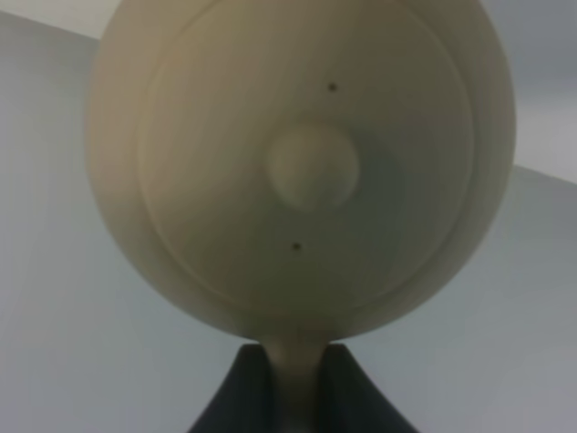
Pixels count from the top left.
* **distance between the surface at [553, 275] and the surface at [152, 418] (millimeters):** 223
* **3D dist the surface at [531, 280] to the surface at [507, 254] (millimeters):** 18
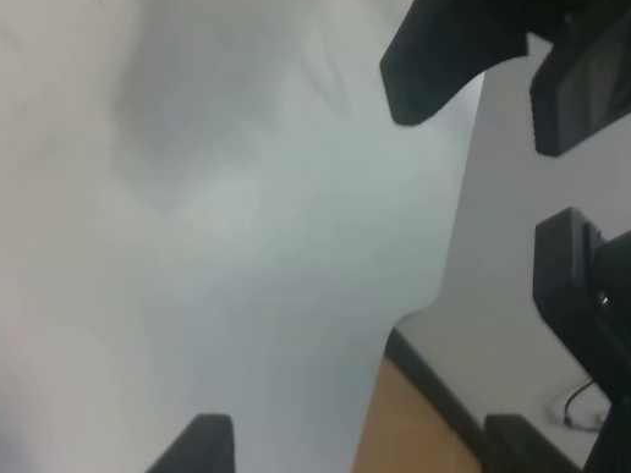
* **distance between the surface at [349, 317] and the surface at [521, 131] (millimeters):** 1114
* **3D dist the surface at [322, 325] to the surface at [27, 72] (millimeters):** 125
